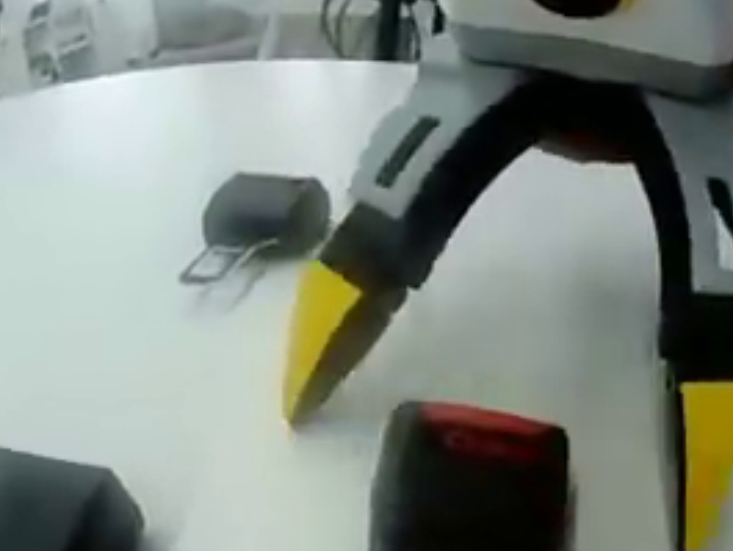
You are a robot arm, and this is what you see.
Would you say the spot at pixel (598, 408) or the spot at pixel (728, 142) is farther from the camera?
The spot at pixel (598, 408) lies farther out.
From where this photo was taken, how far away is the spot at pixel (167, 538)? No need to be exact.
That's 146 millimetres.
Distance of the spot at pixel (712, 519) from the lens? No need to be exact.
About 122 millimetres.
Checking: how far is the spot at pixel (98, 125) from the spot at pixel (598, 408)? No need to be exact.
It comes to 498 millimetres.
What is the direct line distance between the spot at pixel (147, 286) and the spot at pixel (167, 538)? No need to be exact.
Roughly 137 millimetres in a straight line.
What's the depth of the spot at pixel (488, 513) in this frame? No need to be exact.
Roughly 125 millimetres from the viewpoint.
